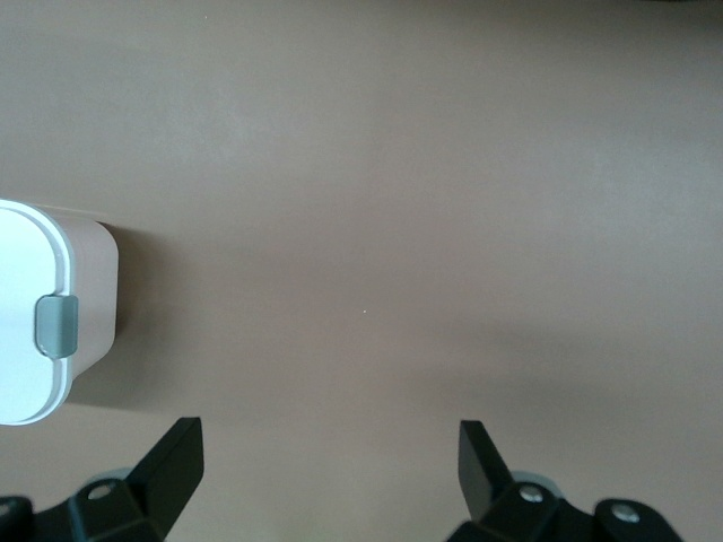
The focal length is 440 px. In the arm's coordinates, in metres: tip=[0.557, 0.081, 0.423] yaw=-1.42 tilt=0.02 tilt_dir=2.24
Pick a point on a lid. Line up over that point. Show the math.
Lid: pixel (38, 304)
Going straight down, the gripper lands at: (358, 277)
Gap right in the picture ~ -0.324 m
Gap up in the picture ~ -0.002 m
Picture right, in the arm's axes = (cos(yaw), sin(yaw)) = (cos(-1.42), sin(-1.42)) = (0.150, -0.989)
Picture up, in the arm's axes = (-sin(yaw), cos(yaw)) = (0.989, 0.150)
Move = gap right * picture right + gap up * picture up = -0.324 * (0.150, -0.989) + (-0.002) * (0.989, 0.150) = (-0.051, 0.320) m
Goal = tip + move = (0.557, 0.081) + (-0.051, 0.320) = (0.506, 0.401) m
Distance to move = sqrt((-0.051)**2 + 0.320**2) = 0.324 m
Lined up before the move (within 0.02 m)? 0.324 >= 0.02, so no
